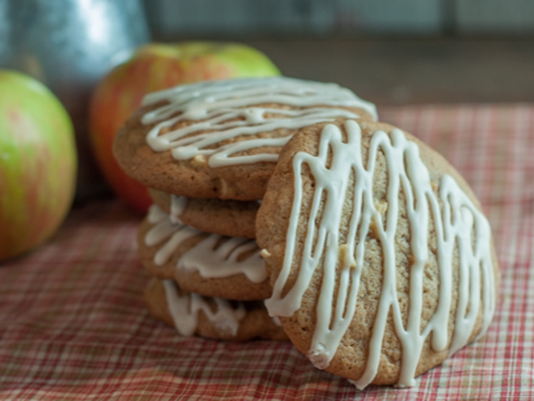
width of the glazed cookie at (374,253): 0.07 metres
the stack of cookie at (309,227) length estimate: 0.12 metres
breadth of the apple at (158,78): 0.07 metres
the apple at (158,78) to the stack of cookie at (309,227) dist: 0.15 metres
